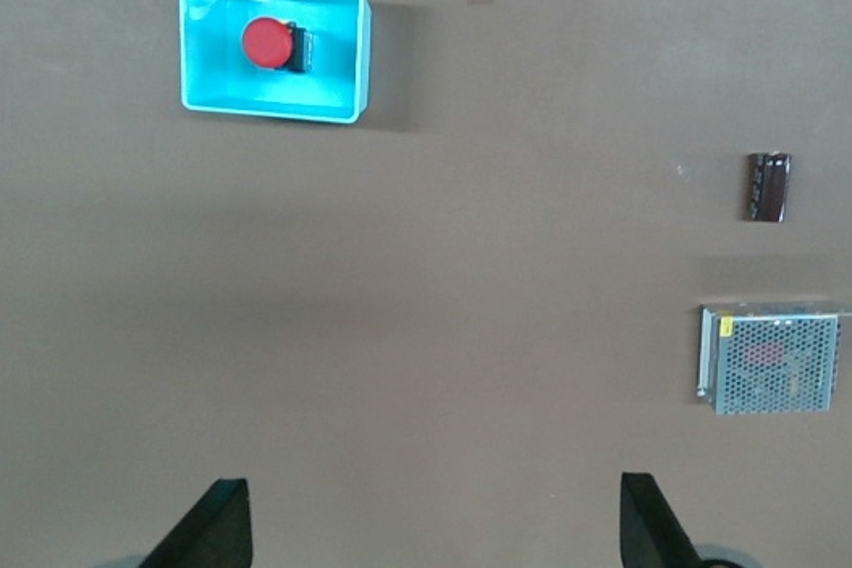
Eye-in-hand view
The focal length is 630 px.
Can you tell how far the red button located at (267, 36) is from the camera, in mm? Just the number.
478
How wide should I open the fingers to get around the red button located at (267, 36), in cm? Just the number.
3.8
